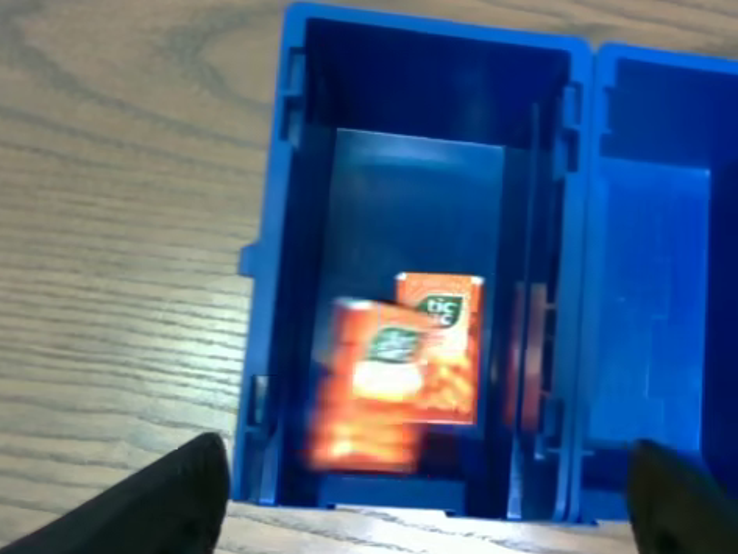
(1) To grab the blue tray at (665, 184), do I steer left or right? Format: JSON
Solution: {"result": "right"}
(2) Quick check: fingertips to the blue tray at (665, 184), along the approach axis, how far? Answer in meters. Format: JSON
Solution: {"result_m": 0.174}
